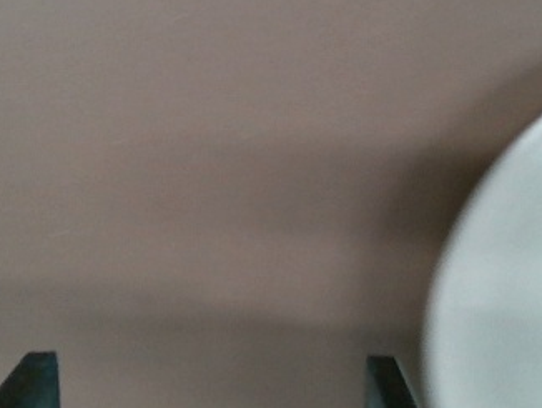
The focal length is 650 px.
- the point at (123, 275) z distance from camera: 23.2 centimetres
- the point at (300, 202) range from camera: 22.5 centimetres
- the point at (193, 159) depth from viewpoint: 22.0 centimetres
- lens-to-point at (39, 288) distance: 23.3 centimetres
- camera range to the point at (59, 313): 23.6 centimetres
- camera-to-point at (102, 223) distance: 22.6 centimetres
